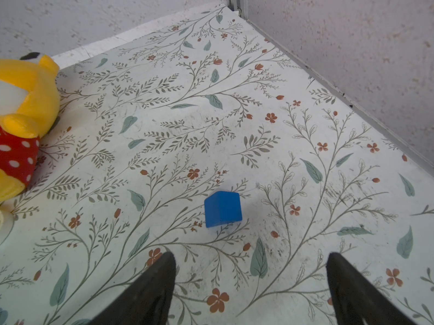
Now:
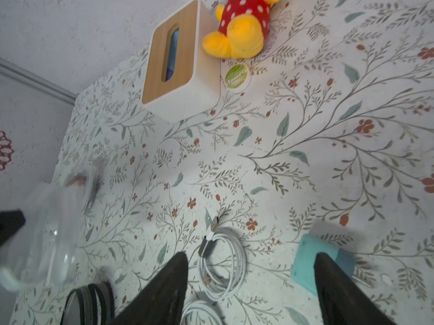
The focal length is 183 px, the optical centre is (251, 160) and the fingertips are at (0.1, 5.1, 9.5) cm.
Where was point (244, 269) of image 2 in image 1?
out of view
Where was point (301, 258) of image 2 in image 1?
out of view
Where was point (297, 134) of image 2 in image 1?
[80, 292]
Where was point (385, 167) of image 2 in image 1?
[176, 299]
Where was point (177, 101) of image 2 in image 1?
out of view
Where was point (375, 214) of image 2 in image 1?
out of view
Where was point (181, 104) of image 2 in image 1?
out of view
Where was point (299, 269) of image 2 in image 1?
out of view
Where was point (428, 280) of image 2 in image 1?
out of view
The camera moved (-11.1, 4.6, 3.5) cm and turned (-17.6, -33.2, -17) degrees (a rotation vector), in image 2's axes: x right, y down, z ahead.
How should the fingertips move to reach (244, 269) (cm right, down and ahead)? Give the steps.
Match in image 1: out of view, so can't triangulate
Depth ≈ 21.2 cm
Right of the camera ≈ -0.8 cm
Down from the camera ≈ 11.8 cm
From the fingertips = (right, down, depth) - fingertips = (-0.8, 11.8, 21.2) - (0.1, 5.1, 9.5) = (-0.9, 6.7, 11.7) cm
Between the fingers? no
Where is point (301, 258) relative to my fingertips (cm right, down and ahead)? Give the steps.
Match in image 1: out of view, so can't triangulate
Depth ≈ 16.6 cm
Right of the camera ≈ 4.5 cm
Down from the camera ≈ 8.3 cm
From the fingertips = (right, down, depth) - fingertips = (4.5, 8.3, 16.6) - (0.1, 5.1, 9.5) = (4.4, 3.2, 7.1) cm
Between the fingers? no
